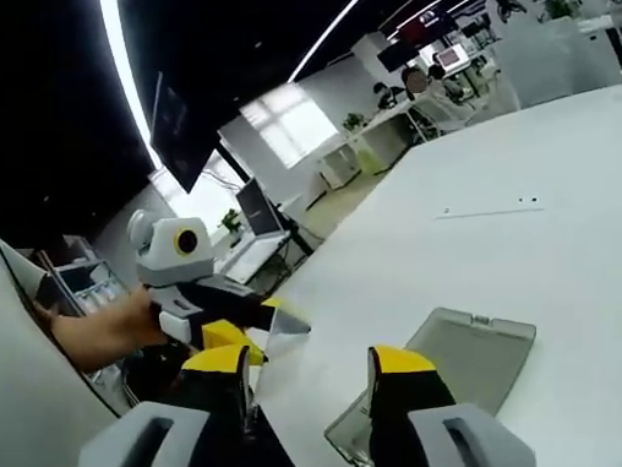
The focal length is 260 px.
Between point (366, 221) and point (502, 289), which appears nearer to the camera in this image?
point (502, 289)

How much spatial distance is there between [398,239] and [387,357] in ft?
1.871

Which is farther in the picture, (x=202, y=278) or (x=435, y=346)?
(x=435, y=346)

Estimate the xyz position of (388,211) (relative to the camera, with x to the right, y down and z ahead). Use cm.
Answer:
(24.9, -7.0, 80.1)

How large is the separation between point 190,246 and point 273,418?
1.179ft

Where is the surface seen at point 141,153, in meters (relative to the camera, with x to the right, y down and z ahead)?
(-2.573, -1.221, 3.189)

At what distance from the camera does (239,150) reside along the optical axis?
4.432m

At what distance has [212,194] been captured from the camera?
4.140 m

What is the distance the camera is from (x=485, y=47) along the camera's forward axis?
301.1 cm

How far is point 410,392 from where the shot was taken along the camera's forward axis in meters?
0.068

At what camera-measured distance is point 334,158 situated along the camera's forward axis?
4583 millimetres

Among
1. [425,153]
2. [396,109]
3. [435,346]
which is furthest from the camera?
[396,109]

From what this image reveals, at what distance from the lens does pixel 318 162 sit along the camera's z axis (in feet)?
15.441

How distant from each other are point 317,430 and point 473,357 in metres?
0.246

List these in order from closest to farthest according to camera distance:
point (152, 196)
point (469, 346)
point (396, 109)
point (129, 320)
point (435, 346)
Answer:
point (129, 320), point (469, 346), point (435, 346), point (396, 109), point (152, 196)

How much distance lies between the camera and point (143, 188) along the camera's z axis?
12.151 feet

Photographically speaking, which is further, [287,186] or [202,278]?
[287,186]

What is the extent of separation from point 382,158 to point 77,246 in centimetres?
442.7

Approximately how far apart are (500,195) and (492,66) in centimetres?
230.0

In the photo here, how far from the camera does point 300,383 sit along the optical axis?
1.403 ft

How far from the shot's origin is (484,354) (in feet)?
0.771

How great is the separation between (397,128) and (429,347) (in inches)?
169.53

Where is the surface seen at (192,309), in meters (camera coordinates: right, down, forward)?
(-0.093, 0.060, 0.183)
